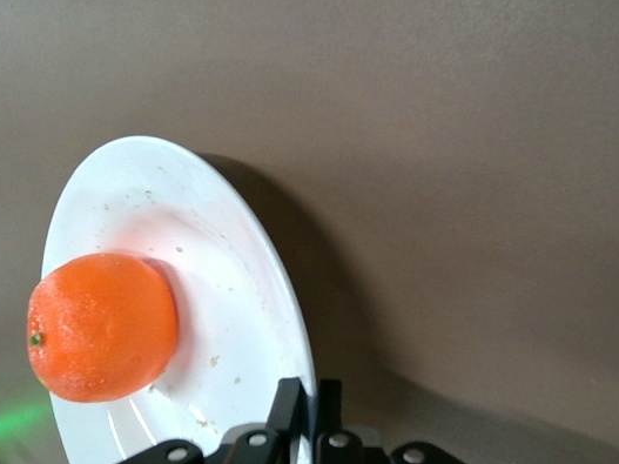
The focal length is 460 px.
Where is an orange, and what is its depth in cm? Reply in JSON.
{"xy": [102, 322], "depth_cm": 18.9}
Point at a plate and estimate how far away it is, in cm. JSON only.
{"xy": [142, 199], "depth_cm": 19.2}
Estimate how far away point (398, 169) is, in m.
0.153
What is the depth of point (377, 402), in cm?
18.0
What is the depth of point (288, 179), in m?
0.182
